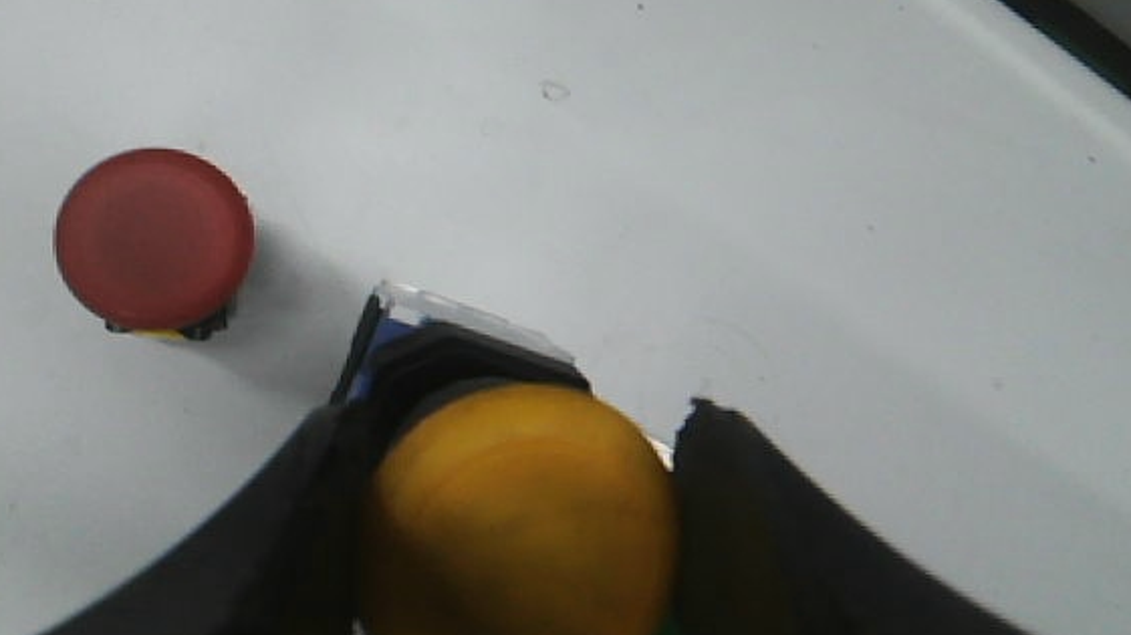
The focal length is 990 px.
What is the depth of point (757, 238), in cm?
31.9
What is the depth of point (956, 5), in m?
0.34
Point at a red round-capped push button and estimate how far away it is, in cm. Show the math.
Position in the image: (152, 238)
Endpoints: (145, 333), (163, 150)
Span in pixels = sqrt((163 - 145)^2 + (333 - 150)^2) = 184 px
Physical span ≈ 3.8 cm
Distance from the camera = focal length * physical span / span in pixels = 990 * 3.8 / 184 = 20.4 cm
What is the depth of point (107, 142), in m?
0.27
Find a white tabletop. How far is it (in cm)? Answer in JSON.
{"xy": [724, 113], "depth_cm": 32.0}
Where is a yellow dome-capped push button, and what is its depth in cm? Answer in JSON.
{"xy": [519, 573], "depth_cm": 11.2}
